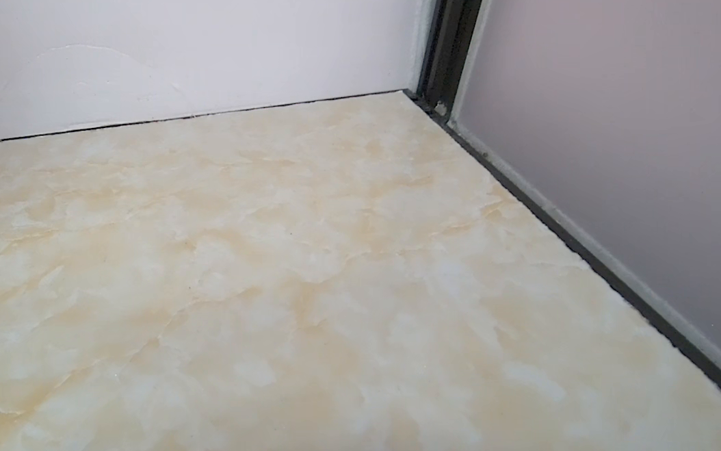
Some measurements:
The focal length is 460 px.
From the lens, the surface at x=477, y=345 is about 9.9 inches away.
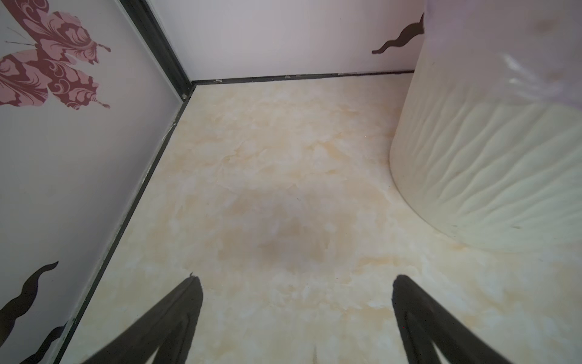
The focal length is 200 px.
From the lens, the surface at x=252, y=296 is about 9.6 inches away.
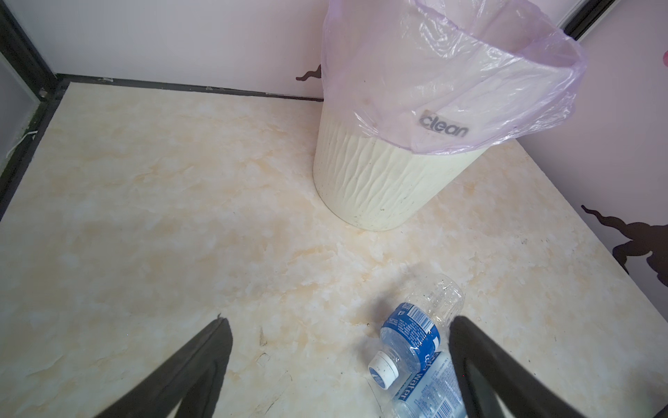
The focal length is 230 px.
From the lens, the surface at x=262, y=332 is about 11.5 inches away.
